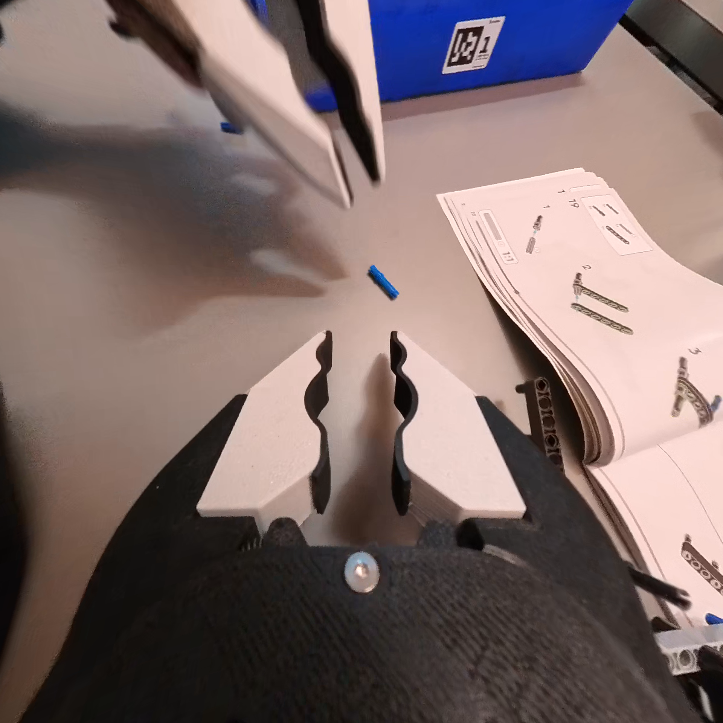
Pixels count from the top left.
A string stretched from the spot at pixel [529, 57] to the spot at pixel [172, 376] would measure 35.1 centimeters.
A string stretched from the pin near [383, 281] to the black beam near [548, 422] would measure 10.8 centimeters.
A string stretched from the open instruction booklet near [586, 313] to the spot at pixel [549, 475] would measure 14.0 centimeters.
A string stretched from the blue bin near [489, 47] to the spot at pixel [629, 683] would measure 33.7 centimeters.
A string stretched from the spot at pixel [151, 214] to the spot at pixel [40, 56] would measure 18.1 centimeters.
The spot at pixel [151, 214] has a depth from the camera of 18.5 centimeters.
